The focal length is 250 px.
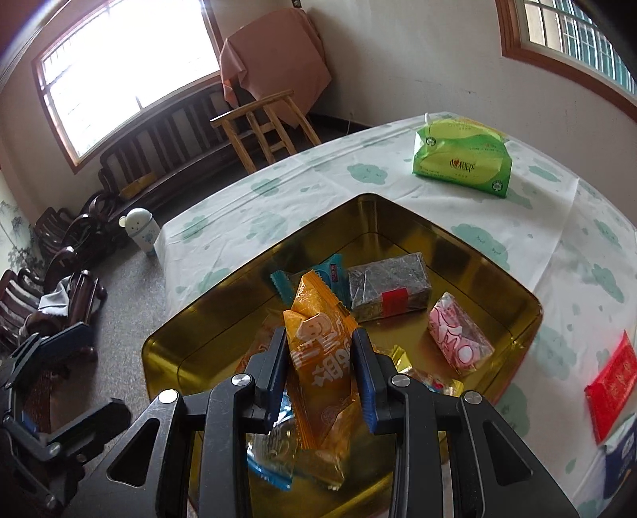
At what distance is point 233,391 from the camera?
0.231ft

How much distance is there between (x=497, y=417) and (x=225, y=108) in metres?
2.746

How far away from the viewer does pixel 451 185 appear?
0.272 metres

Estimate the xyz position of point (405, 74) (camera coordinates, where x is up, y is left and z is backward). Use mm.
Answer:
(1199, -523, -1076)

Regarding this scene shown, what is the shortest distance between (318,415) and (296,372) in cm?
2.2

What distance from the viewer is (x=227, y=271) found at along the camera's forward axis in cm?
25.4

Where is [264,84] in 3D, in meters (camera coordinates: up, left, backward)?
(1.458, 0.435, -1.487)

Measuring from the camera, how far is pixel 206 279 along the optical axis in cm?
25.3

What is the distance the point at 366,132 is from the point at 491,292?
40.9 cm

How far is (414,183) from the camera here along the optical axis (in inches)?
11.28

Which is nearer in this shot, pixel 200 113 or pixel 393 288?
pixel 393 288

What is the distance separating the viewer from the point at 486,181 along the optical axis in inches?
9.31

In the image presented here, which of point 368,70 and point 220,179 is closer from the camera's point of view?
point 368,70

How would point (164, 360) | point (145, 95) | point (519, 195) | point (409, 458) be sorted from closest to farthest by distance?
point (409, 458)
point (164, 360)
point (519, 195)
point (145, 95)

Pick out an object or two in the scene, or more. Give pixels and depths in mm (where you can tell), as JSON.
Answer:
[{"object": "orange snack packet", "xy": [325, 359], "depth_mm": 94}, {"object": "gold tin", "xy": [530, 315]}, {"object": "window", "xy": [124, 76]}, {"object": "worktop", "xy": [287, 199], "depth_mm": 317}]

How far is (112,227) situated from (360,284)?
236.3cm

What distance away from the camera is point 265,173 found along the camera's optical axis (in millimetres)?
390

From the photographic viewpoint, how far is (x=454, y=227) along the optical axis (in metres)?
0.226
